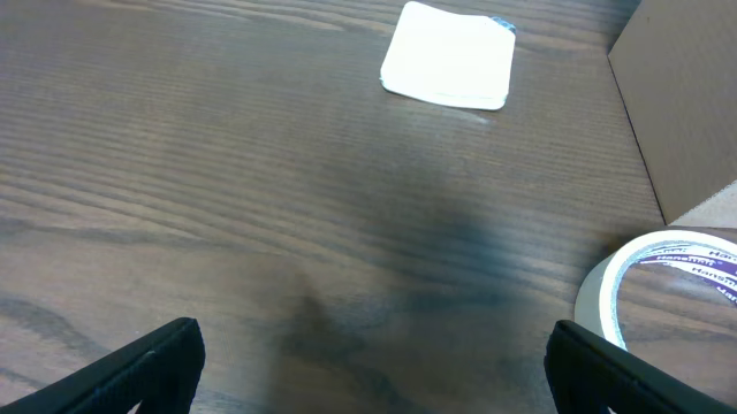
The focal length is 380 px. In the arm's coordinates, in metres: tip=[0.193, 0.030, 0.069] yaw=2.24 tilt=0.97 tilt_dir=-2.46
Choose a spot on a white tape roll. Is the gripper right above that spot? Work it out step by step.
White tape roll: pixel (689, 251)
Going straight down, the gripper lands at: (371, 374)
Error right in the picture ≈ 0.146 m
Error up in the picture ≈ 0.050 m
Picture right, in the arm's axes = (cos(yaw), sin(yaw)) = (cos(2.24), sin(2.24)) = (-0.620, 0.784)
Picture up, in the arm's axes = (-sin(yaw), cos(yaw)) = (-0.784, -0.620)
Move = error right × picture right + error up × picture up = 0.146 × (-0.620, 0.784) + 0.050 × (-0.784, -0.620) = (-0.130, 0.083) m
Goal = tip + move = (0.193, 0.030) + (-0.130, 0.083) = (0.063, 0.113) m
Length of the move = √((-0.130)² + 0.083²) = 0.154 m
Lined up (within 0.02 m)? 0.154 ≥ 0.02, so no
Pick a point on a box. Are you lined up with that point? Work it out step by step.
Box: pixel (674, 52)
Going straight down, the gripper lands at: (371, 374)
Error right in the picture ≈ 0.156 m
Error up in the picture ≈ 0.149 m
Picture right, in the arm's axes = (cos(yaw), sin(yaw)) = (cos(2.24), sin(2.24)) = (-0.620, 0.784)
Picture up, in the arm's axes = (-sin(yaw), cos(yaw)) = (-0.784, -0.620)
Move = error right × picture right + error up × picture up = 0.156 × (-0.620, 0.784) + 0.149 × (-0.784, -0.620) = (-0.214, 0.030) m
Goal = tip + move = (0.193, 0.030) + (-0.214, 0.030) = (-0.021, 0.060) m
Length of the move = √((-0.214)² + 0.030²) = 0.216 m
Lined up (within 0.02 m)? 0.216 ≥ 0.02, so no
